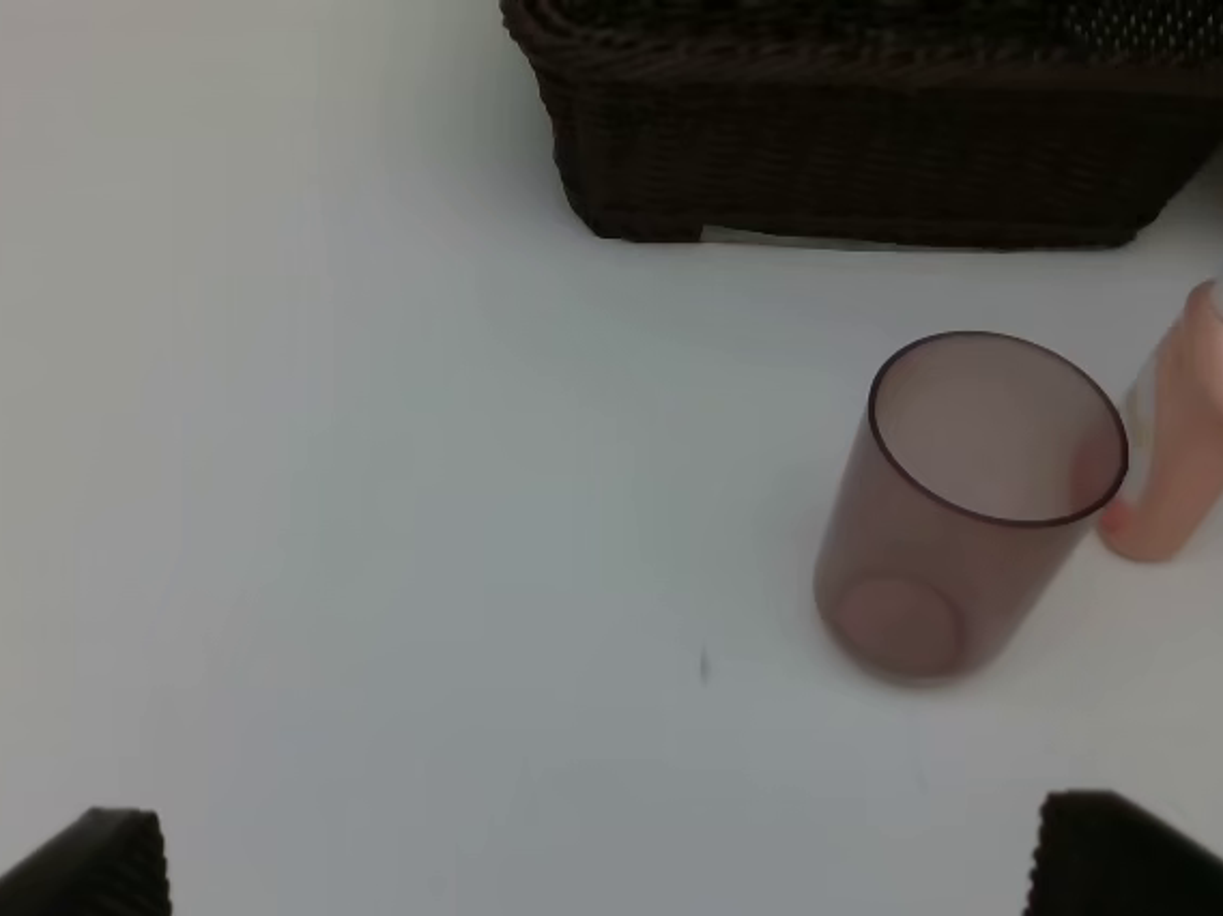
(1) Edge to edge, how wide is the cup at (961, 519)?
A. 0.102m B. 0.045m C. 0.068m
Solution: C.
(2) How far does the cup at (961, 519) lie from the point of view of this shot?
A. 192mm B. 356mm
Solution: B.
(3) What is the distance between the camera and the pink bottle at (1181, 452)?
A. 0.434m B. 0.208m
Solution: A.
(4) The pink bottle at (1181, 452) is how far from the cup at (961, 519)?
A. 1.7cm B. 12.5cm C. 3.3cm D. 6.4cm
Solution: B.
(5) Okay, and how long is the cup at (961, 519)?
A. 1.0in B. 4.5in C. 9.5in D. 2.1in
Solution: B.
